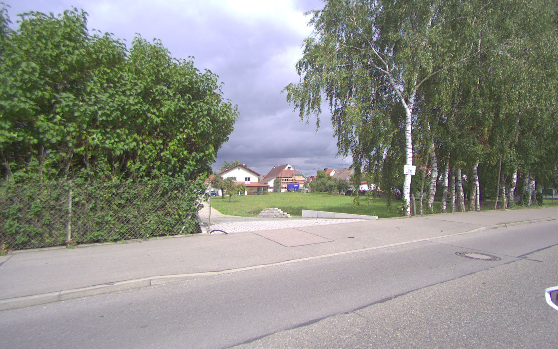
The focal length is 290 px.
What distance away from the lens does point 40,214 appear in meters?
5.56

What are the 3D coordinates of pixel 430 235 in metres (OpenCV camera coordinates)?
(4.06, 1.54, 7.78)

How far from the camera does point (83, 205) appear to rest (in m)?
5.84

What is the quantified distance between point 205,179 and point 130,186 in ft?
5.72

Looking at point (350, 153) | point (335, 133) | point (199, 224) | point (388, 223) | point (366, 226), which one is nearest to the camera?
point (199, 224)

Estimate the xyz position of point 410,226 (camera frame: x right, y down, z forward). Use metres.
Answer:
(4.00, 1.48, 8.85)

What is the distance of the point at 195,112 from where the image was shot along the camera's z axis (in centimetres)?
648

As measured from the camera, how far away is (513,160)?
16.1 m

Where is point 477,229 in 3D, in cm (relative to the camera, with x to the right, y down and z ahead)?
(599, 156, 874)

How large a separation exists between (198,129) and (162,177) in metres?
1.33

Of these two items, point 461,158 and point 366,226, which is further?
point 461,158

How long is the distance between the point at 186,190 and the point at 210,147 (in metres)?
1.19

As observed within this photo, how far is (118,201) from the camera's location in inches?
265

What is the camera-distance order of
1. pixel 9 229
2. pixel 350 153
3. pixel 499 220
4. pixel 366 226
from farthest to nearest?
pixel 350 153 > pixel 499 220 > pixel 366 226 > pixel 9 229

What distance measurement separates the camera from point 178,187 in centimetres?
748

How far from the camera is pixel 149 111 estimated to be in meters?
6.08

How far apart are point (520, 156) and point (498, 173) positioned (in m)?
1.42

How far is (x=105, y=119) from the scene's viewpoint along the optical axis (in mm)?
5798

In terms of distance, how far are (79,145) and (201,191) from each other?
2.89 meters

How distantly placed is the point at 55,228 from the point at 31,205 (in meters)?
0.89

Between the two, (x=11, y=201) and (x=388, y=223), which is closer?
(x=11, y=201)

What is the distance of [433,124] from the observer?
1224 centimetres

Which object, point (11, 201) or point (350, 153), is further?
point (350, 153)
